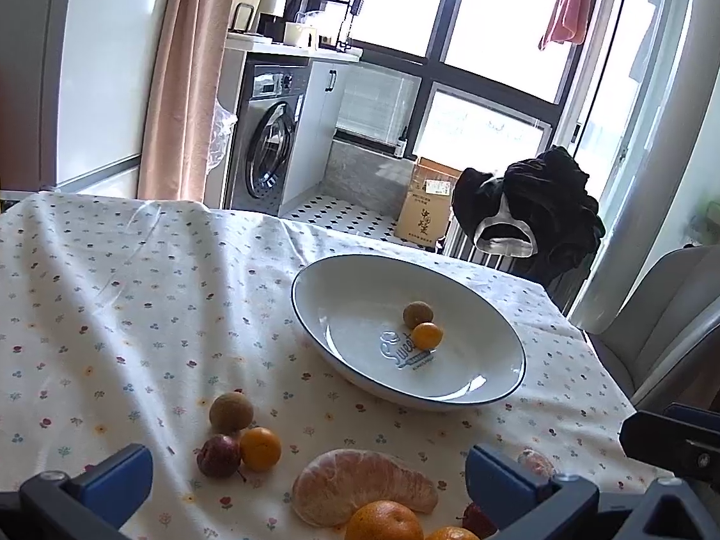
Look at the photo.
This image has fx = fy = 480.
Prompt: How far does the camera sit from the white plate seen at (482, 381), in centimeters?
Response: 38.2cm

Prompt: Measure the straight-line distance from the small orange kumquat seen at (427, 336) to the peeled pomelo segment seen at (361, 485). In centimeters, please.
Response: 17.8cm

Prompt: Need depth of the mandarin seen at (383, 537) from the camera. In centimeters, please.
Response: 22.2cm

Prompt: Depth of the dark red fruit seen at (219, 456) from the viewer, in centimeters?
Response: 25.9cm

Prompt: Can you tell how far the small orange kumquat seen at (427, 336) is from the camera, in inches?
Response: 16.0in

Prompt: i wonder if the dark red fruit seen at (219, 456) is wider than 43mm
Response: No

